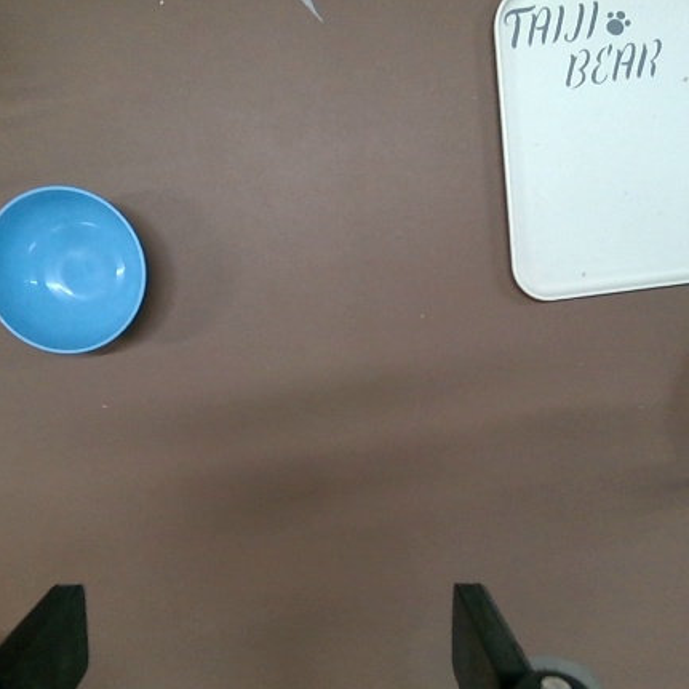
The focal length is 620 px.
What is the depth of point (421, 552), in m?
0.593
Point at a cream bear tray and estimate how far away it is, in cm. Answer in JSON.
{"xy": [657, 151], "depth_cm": 53.5}
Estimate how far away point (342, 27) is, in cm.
51.9
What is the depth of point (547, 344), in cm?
56.3
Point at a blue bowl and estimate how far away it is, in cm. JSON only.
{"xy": [63, 270], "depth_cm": 53.6}
